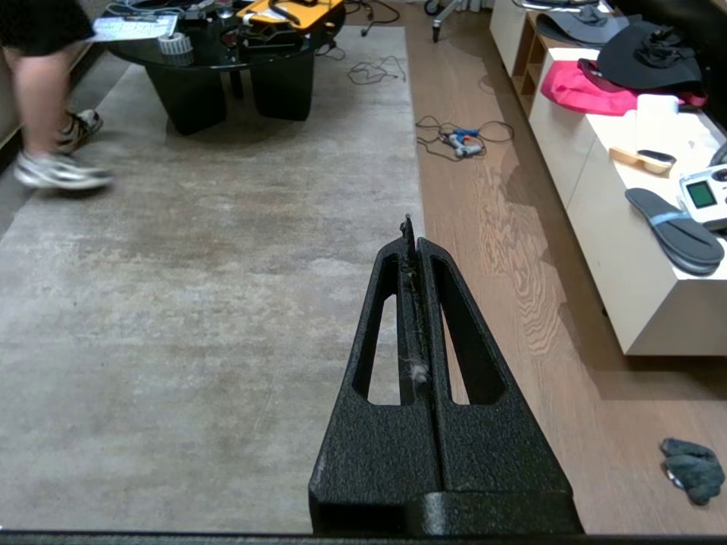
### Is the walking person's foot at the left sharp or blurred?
Blurred

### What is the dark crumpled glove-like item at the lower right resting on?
It is lying on the wooden floor.

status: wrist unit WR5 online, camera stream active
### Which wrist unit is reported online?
The wrist unit reported online is WR5.

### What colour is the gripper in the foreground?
Black

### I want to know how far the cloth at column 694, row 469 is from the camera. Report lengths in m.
Approx. 1.08 m.

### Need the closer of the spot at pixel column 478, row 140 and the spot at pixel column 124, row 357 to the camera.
The spot at pixel column 124, row 357.

